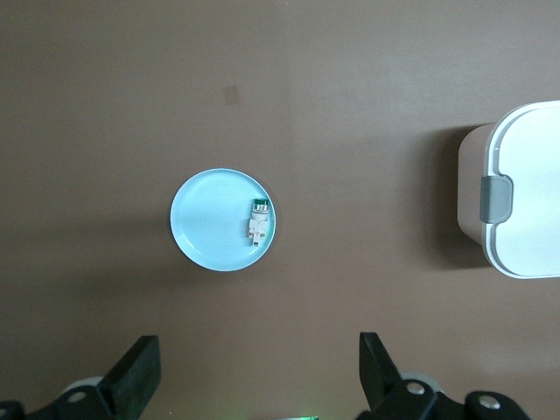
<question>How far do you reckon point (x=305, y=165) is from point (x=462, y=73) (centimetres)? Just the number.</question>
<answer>30.2</answer>
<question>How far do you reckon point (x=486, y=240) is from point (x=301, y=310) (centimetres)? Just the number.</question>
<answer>33.9</answer>
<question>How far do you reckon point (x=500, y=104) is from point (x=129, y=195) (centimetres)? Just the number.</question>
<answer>66.0</answer>
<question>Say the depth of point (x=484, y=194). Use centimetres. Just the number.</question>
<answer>45.1</answer>
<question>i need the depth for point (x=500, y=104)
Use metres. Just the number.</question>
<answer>0.570</answer>
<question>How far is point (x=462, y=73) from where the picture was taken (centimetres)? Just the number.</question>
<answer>56.0</answer>
